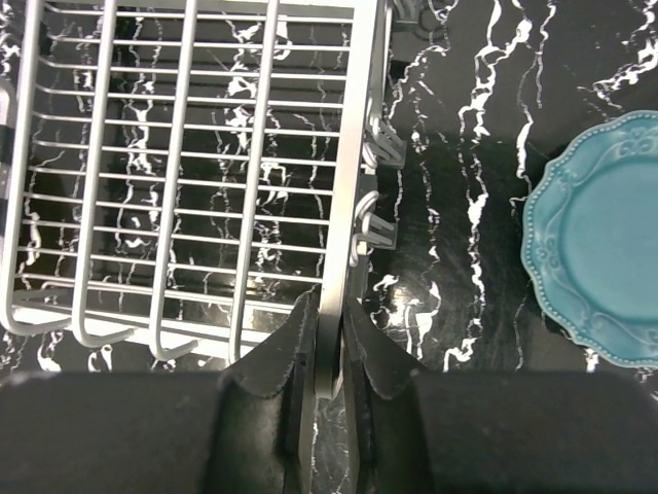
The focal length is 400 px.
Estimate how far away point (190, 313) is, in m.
0.381
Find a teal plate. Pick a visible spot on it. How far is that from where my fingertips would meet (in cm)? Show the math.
Where the fingertips would meet: at (328, 304), depth ≈ 14.9 cm
Teal plate: at (590, 215), depth ≈ 33.8 cm
Ahead = object depth - fingertip depth = 33.8 - 14.9 = 18.9 cm
Right of the fingertips ≈ 22.0 cm
Down from the fingertips ≈ -5.0 cm
Distance = √(ahead² + right² + down²) = √(18.9² + 22.0² + (-5.0)²) = 29.4 cm
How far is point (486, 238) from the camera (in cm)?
35.3
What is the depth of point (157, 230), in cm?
38.5
